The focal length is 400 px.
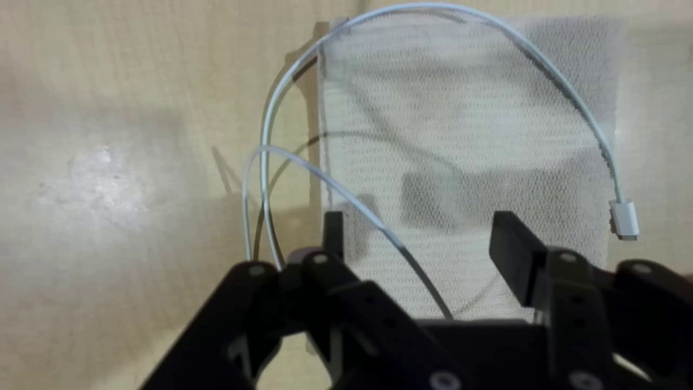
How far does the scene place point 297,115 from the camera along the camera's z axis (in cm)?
24.9

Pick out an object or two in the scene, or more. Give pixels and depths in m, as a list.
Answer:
- small plug (626, 220): 0.254 m
- cloth (460, 97): 0.242 m

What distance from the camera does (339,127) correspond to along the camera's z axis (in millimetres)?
238

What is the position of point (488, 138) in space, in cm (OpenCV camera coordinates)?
(8.6, -3.6, 24.5)

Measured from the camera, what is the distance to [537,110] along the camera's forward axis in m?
0.243

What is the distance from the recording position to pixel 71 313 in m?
0.260

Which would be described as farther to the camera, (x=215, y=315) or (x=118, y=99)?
(x=118, y=99)

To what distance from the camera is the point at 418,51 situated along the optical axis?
236mm

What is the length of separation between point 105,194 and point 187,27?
0.379 ft

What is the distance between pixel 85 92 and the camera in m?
0.243

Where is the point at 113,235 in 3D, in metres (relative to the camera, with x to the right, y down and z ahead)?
(-0.151, 0.025, 0.254)

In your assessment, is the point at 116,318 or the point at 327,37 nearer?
the point at 327,37

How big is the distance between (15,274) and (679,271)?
1.439 feet

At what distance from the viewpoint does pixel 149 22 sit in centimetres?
23.9

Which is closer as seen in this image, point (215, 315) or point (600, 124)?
point (215, 315)

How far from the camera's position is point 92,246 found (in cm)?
25.5

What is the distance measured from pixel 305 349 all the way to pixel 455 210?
13.4 centimetres
